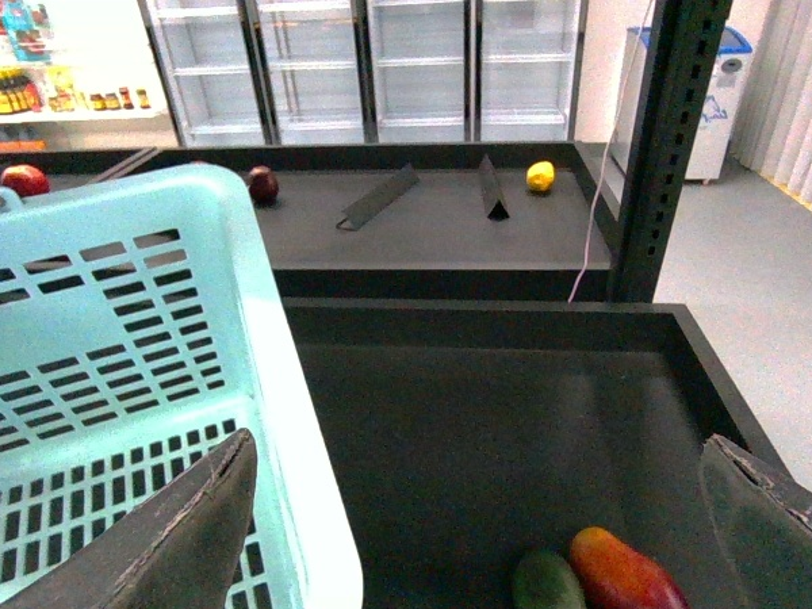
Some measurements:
How far would the fingers have to move in a straight line to touch the oblong orange-red fruit? I need it in centimeters. Tell me briefly.
43.2 centimetres from the fingertips.
Give me the in-plane correction for aiming the gripper at the elongated green mango. I need it in centimeters. Answer in a sentence.
I'd say 9.0 centimetres to the right and 34.8 centimetres down.
Determine the axial distance between the fingertips and the elongated green mango. I need it in centimeters. Tell me briefly.
Looks like 19.3 centimetres.
